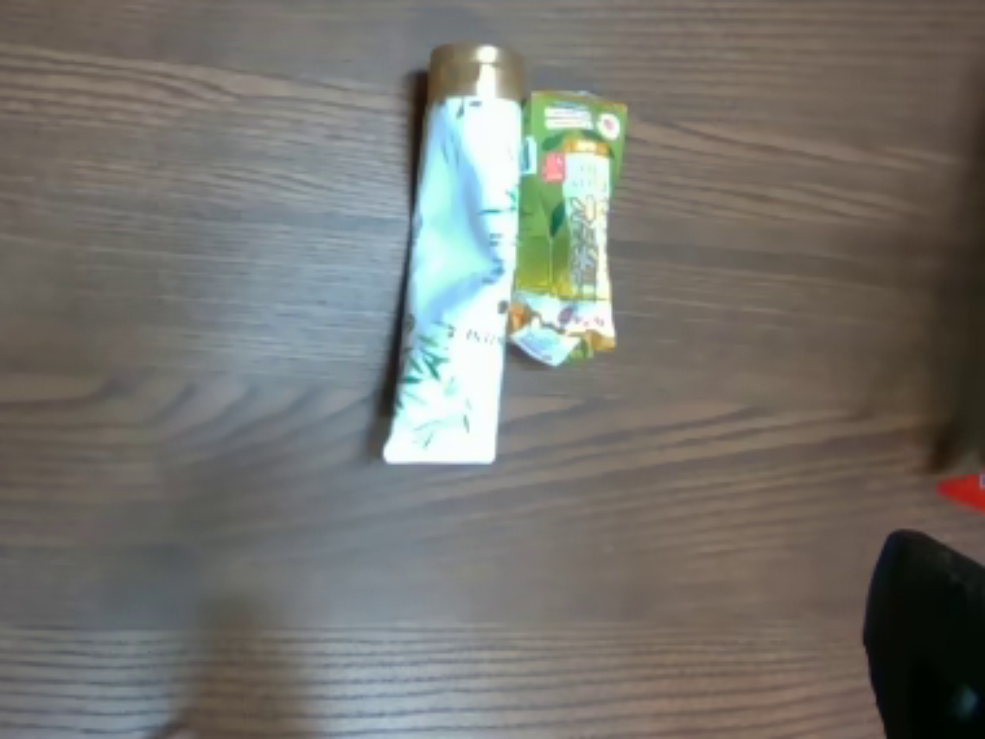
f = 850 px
1. Which is it in the photo: is the white tube up or down from the green packet?
A: down
B: up
A
2. With an aperture of 4 inches, is the gripper wide enough for the green packet?
A: Yes
B: No
A
